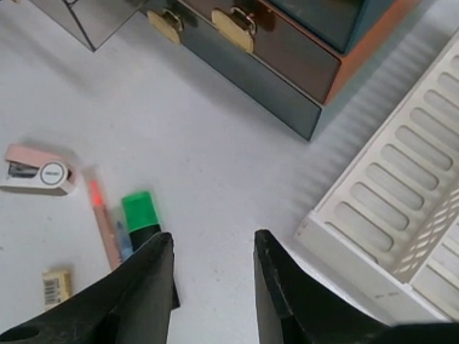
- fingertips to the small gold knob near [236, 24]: 0.221 m
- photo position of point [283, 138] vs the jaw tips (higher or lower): higher
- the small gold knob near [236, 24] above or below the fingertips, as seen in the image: above
